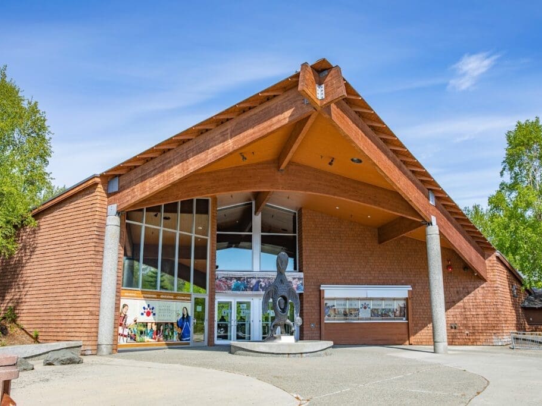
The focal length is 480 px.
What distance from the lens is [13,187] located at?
15.5 m

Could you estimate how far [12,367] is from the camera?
4519mm

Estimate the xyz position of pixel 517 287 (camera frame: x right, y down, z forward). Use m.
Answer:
(11.51, 3.95, 22.50)

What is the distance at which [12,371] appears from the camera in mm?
4445

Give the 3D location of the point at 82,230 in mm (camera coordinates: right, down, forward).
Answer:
(-5491, 813, 14056)

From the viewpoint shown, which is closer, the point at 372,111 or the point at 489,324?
the point at 372,111

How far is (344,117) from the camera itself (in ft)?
43.1

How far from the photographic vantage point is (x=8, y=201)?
15378mm

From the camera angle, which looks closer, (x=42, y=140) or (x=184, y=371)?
(x=184, y=371)

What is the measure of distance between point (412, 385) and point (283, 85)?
7.91 meters

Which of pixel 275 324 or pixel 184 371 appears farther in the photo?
pixel 275 324

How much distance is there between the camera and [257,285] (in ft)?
70.5

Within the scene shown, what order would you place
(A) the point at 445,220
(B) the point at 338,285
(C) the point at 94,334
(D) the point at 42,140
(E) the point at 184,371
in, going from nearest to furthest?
(E) the point at 184,371 < (C) the point at 94,334 < (A) the point at 445,220 < (B) the point at 338,285 < (D) the point at 42,140

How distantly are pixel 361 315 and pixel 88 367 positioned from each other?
46.6ft

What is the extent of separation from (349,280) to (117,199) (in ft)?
38.3

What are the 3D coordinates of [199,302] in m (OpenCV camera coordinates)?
(-2.77, 3.84, 18.56)

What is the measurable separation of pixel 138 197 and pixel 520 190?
678 inches

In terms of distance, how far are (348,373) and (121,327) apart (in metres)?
8.28

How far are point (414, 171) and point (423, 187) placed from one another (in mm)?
892

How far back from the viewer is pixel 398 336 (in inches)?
856

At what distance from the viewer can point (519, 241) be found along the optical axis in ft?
71.6

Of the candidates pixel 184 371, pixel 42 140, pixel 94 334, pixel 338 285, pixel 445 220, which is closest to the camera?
pixel 184 371

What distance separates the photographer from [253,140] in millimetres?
13189
